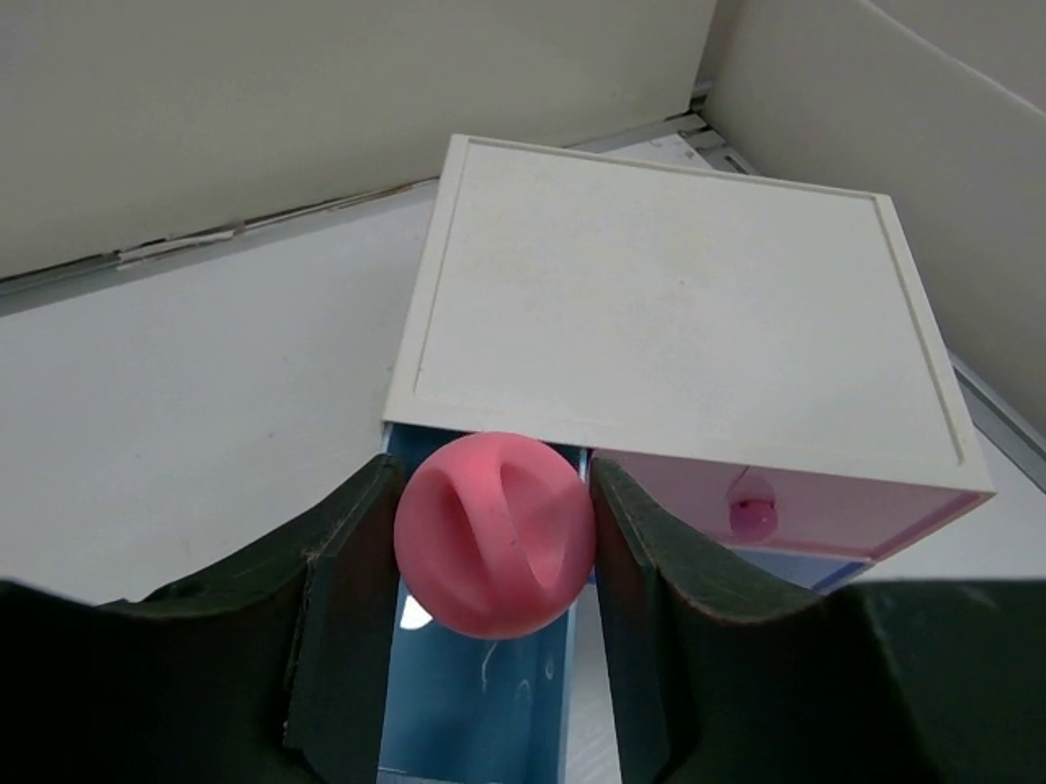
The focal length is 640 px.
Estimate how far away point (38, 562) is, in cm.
34.0
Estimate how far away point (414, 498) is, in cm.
12.6
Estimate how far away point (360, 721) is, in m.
0.10
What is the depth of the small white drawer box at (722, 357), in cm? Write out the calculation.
Actual span ≈ 22.6 cm
Endpoints: (409, 313), (958, 391)
Apparent span = √((958 − 409)² + (391 − 313)²) = 555 px
Distance = focal length × actual span / apparent span = 640 × 22.6 / 555 = 26.1 cm
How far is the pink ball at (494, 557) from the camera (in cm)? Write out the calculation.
Actual span ≈ 3.9 cm
Endpoints: (494, 433), (494, 637)
Apparent span = 637 − 433 = 204 px
Distance = focal length × actual span / apparent span = 640 × 3.9 / 204 = 12.2 cm
